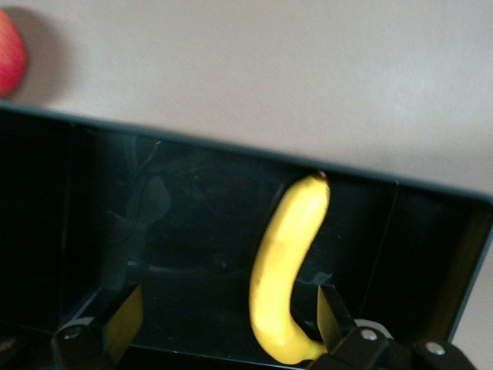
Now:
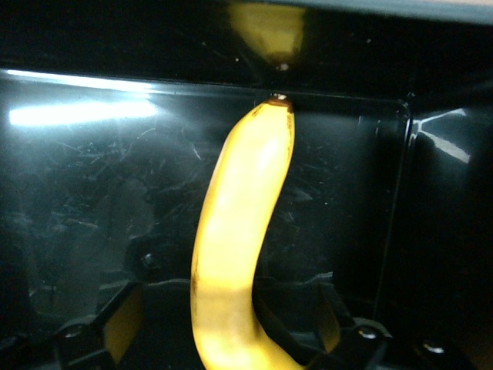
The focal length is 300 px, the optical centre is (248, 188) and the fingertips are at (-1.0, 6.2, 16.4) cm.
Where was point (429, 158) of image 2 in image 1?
[406, 220]
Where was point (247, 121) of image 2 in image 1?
[303, 190]
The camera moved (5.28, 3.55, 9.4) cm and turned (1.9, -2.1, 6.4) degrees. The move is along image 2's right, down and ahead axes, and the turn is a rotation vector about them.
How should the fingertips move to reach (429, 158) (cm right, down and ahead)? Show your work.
Same point in image 1: (406, 220)
Lens distortion: small
With the camera's turn undone = (406, 220) rotated by (-1.9, 2.1, -6.4) degrees = (424, 212)
Shift in y = 212 - 158 = 54 px
Pixels from centre = 212 - 188 = 24 px
Depth = (focal length * move down - pixels from centre * move ahead) / shift = (300 * 3.55 - 24 * 9.4) / 54 = (1065 - 225.6) / 54 = 839.4 / 54 = 15.5 cm
Right of the camera = (x - centre x) * depth / focal length = (429 - 248) * 15.5 / 300 = 9.4 cm
Down from the camera = (y - centre y) * depth / focal length = (158 - 188) * 15.5 / 300 = -1.6 cm
Offset = (right, down, depth) - fingertips = (9.4, -1.6, 15.5) - (-1.0, 6.2, 16.4) = (10.4, -7.8, -0.9) cm
Is that point where the fingertips would close? no
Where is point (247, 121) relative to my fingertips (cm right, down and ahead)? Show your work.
Same point in image 1: (303, 190)
Lens distortion: small
With the camera's turn undone = (303, 190) rotated by (-1.9, 2.1, -6.4) degrees = (315, 193)
Shift in y = 193 - 121 = 72 px
Pixels from centre = 193 - 188 = 5 px
Depth = (focal length * move down - pixels from centre * move ahead) / shift = (300 * 3.55 - 5 * 9.4) / 72 = (1065 - 47) / 72 = 1018 / 72 = 14.1 cm
Right of the camera = (x - centre x) * depth / focal length = (247 - 248) * 14.1 / 300 = 0.0 cm
Down from the camera = (y - centre y) * depth / focal length = (121 - 188) * 14.1 / 300 = -3.1 cm
Offset = (right, down, depth) - fingertips = (0.0, -3.1, 14.1) - (-1.0, 6.2, 16.4) = (1.0, -9.3, -2.3) cm
Is that point where the fingertips would close? no
